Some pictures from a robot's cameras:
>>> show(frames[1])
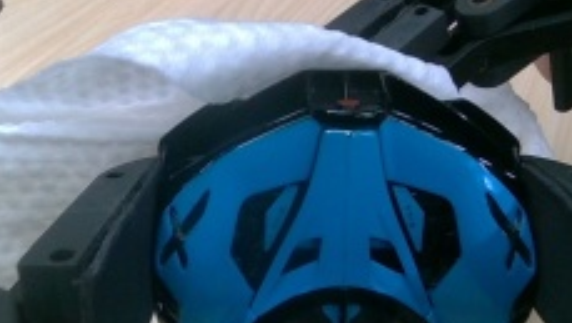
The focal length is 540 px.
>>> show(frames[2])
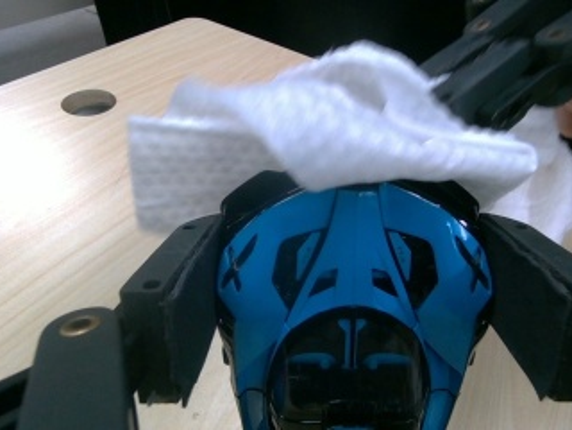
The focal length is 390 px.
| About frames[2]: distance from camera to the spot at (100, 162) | 33.8 centimetres |
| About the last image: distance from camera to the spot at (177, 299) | 7.0 centimetres |
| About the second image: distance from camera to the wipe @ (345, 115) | 8.7 centimetres |
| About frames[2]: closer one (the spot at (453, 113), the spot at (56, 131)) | The spot at (453, 113) |
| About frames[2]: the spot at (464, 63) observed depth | 10.0 centimetres |
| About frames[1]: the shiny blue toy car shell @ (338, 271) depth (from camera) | 7.8 centimetres |
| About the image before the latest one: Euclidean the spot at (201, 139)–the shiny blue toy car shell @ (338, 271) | 3.0 centimetres |
